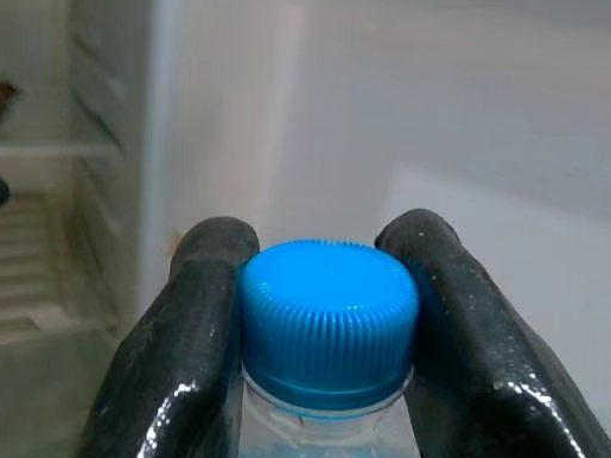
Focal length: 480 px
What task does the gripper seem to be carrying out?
It seems to be gripping a bottle by its top, perhaps to move it.
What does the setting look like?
It looks like the pale interior of a refrigerator or cabinet.
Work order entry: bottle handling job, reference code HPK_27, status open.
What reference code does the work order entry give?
The reference code is HPK_27.
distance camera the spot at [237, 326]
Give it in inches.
That's 2.8 inches.
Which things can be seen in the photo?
A clear bottle with a blue cap, two black gripper fingers, and a pale interior with shelf-like parts are in view.
